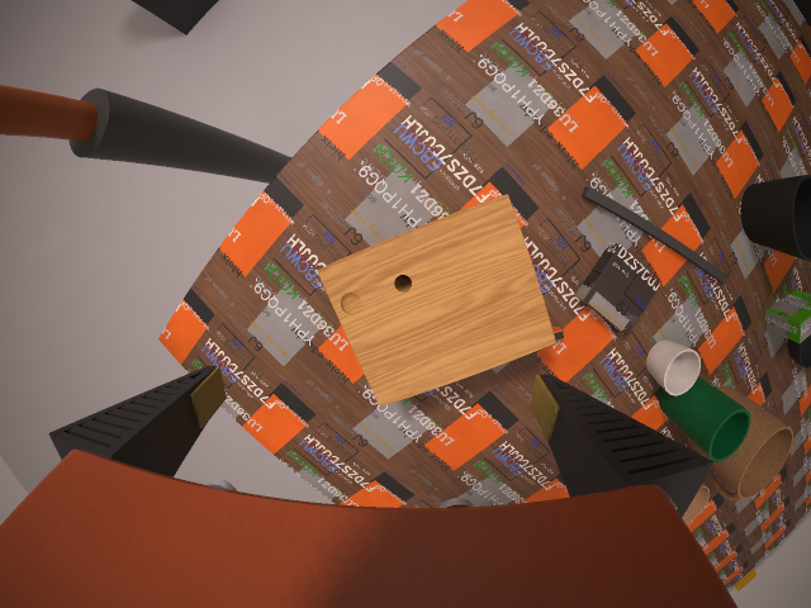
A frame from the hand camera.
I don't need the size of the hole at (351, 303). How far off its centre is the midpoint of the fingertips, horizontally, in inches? 1.7 inches
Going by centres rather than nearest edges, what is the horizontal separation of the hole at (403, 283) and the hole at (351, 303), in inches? 1.7 inches
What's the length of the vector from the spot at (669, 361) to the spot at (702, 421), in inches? 2.9 inches
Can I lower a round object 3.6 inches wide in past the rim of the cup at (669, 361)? no
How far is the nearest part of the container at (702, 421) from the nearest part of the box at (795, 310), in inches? 5.6 inches
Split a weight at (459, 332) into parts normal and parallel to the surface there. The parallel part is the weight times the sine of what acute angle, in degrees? 0°
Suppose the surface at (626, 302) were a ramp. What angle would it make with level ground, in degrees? 0°
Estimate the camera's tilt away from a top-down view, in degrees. 14°
